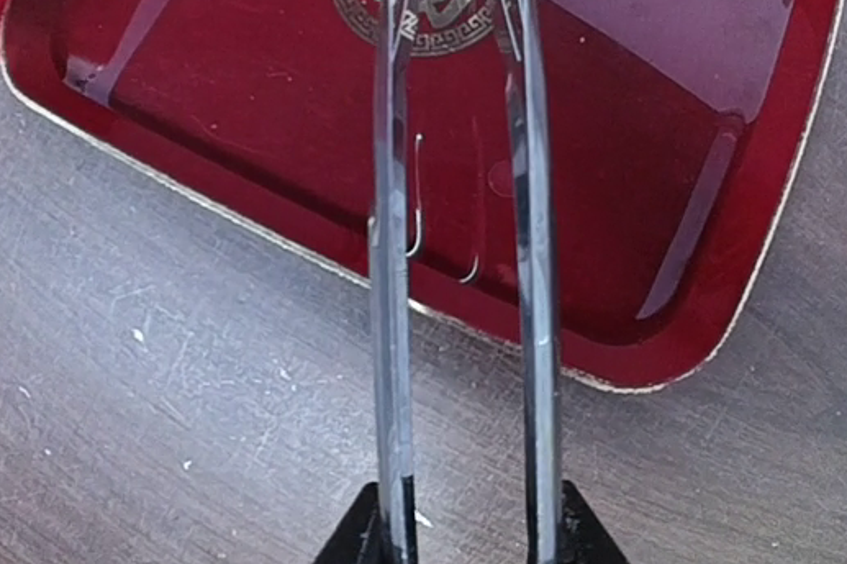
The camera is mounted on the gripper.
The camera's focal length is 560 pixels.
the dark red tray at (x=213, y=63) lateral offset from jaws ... Left: 74 millimetres.
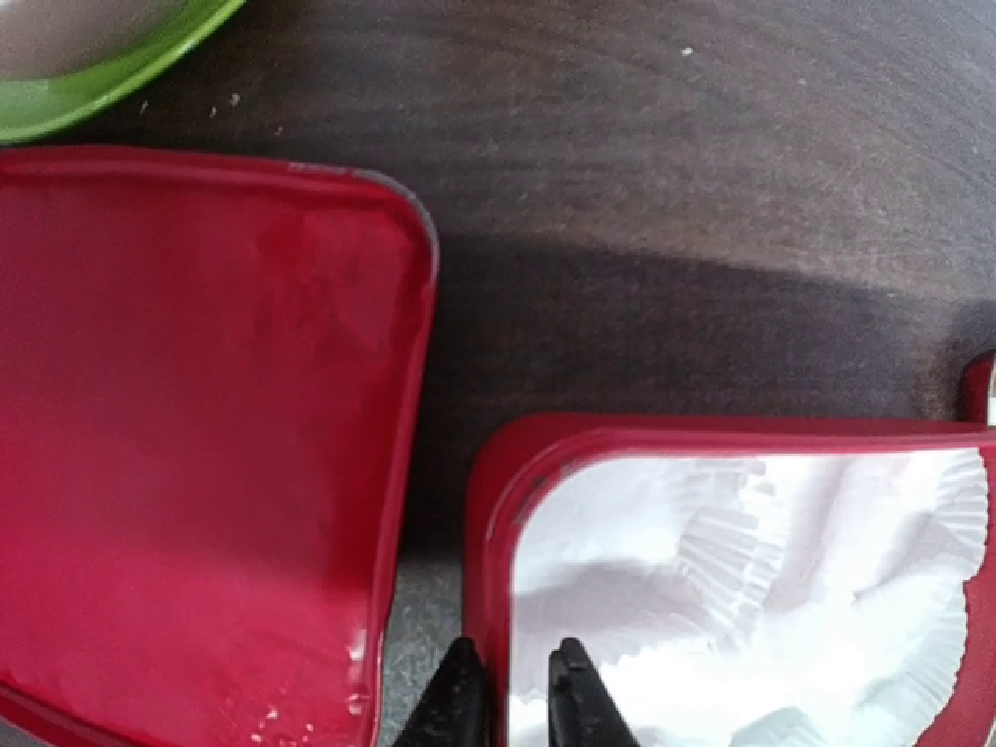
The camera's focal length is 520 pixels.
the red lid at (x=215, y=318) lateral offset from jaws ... Left: 79 millimetres.
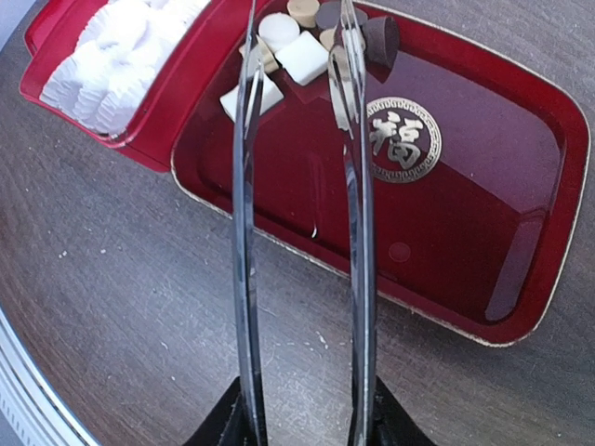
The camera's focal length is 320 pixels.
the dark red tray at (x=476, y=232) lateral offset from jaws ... Right: 98 millimetres.
